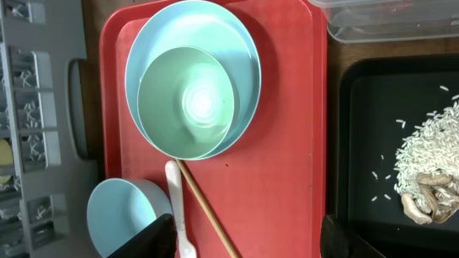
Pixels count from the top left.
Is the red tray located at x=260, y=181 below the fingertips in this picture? Nope.
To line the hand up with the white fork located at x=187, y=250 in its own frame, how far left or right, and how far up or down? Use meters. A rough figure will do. Move 0.08 meters to the left and 0.22 meters down.
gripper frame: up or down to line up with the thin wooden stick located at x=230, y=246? It's down.
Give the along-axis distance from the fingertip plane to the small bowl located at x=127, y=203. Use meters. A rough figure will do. About 0.23 meters, forward only.
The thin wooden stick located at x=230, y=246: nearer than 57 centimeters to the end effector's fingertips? yep
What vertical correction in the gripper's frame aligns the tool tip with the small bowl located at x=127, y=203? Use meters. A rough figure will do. In gripper coordinates, the vertical correction needed to align with the small bowl located at x=127, y=203 is 0.19 meters down.
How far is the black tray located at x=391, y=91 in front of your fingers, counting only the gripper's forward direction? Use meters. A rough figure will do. Around 0.18 meters to go.
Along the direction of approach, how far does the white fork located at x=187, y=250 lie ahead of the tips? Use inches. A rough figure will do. The white fork located at x=187, y=250 is 7 inches ahead.
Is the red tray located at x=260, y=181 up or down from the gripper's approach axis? For pointing at the red tray located at x=260, y=181, the required vertical shift in gripper coordinates is down.
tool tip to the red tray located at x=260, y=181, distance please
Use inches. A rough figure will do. The red tray located at x=260, y=181 is 9 inches away.
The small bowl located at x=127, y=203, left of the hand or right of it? Going by the photo, left.
